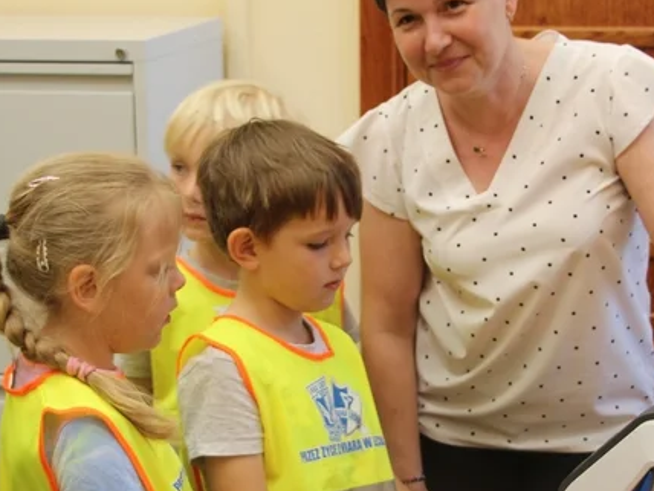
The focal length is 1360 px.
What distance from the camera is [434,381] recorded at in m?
2.01

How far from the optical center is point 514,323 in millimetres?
1897

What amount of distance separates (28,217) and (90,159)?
0.34ft

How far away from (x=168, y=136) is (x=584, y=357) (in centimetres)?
70

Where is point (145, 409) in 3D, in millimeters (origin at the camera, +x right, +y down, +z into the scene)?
(-204, 185, 1539)

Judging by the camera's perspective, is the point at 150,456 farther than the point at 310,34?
No

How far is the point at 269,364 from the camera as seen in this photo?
1.68m

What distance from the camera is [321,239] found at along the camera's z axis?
1.72 metres

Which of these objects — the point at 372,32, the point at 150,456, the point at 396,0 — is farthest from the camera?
the point at 372,32

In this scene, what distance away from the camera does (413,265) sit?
1.98 m

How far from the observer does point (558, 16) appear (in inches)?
119

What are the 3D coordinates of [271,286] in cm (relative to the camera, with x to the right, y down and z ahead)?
(-7, 5, 172)

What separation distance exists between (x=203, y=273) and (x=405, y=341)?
31cm

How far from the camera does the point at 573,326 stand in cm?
189

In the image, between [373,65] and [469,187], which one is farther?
[373,65]

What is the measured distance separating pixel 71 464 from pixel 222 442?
0.21 meters

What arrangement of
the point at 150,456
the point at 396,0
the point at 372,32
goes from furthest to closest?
the point at 372,32 > the point at 396,0 > the point at 150,456

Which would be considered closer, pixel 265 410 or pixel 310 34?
pixel 265 410

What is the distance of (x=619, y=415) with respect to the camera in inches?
76.9

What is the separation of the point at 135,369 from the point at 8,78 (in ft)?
3.01

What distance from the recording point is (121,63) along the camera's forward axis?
2624 millimetres

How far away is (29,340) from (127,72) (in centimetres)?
117

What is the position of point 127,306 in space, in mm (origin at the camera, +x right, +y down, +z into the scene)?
(-230, 71, 1578)
